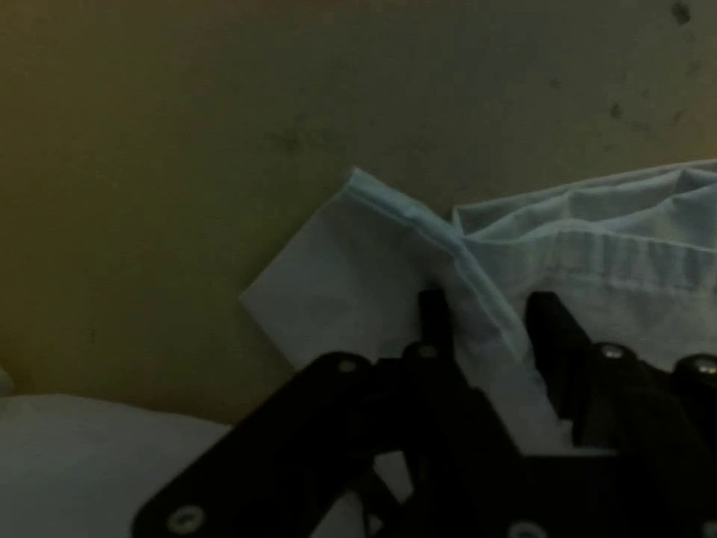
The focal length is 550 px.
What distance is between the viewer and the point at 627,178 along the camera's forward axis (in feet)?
0.564

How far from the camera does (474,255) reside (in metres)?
0.164

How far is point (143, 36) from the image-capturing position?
14.4 cm

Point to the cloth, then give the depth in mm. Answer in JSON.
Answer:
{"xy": [600, 273], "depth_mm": 172}

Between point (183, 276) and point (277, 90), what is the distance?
6.4 cm

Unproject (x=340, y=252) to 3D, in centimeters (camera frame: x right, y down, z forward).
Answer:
(-0.5, -0.5, 16.9)

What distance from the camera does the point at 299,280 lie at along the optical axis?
17.4 centimetres

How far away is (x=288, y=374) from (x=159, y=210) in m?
0.071

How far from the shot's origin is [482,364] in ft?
0.553

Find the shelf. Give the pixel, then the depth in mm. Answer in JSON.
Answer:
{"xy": [128, 223], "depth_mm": 165}

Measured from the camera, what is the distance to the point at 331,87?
0.503ft

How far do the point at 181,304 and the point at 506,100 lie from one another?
11.9cm

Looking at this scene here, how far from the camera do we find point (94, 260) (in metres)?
0.169

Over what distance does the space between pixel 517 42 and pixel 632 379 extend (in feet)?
0.317

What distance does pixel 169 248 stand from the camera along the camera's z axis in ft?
0.557

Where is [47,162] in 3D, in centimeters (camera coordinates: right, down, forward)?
(-8.5, -2.9, 15.5)
